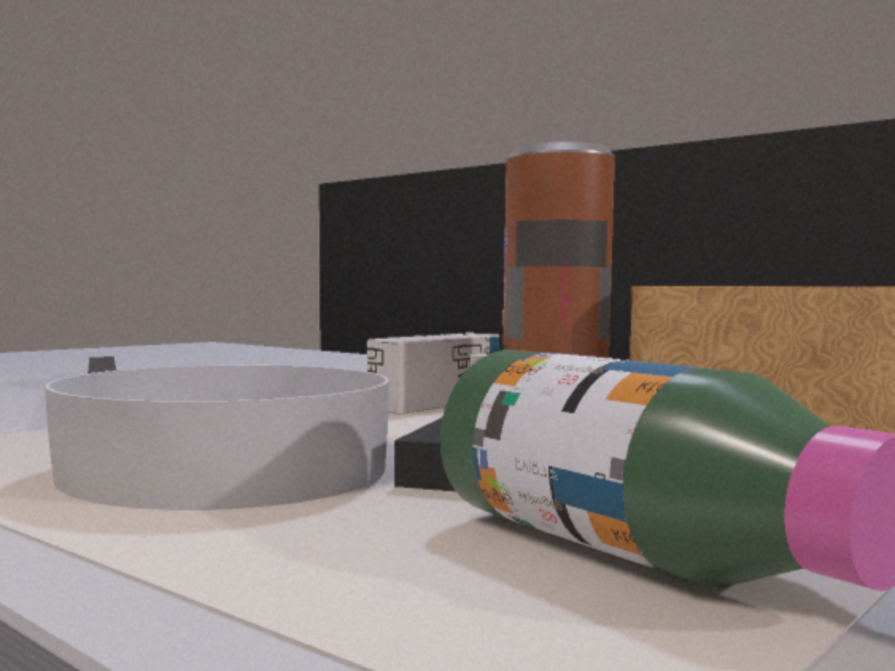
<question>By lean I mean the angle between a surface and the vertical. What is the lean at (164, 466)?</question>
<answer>3°</answer>
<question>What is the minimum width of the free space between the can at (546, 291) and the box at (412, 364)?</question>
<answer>3.5 centimetres</answer>
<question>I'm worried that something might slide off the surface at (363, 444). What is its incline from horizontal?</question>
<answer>87°</answer>
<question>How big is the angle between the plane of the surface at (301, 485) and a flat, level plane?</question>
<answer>86°</answer>
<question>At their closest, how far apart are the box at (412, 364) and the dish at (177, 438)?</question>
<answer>9.2 centimetres</answer>
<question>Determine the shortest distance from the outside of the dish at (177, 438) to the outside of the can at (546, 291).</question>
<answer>10.9 centimetres</answer>
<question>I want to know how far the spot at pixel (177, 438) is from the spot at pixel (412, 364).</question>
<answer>21.6 centimetres</answer>
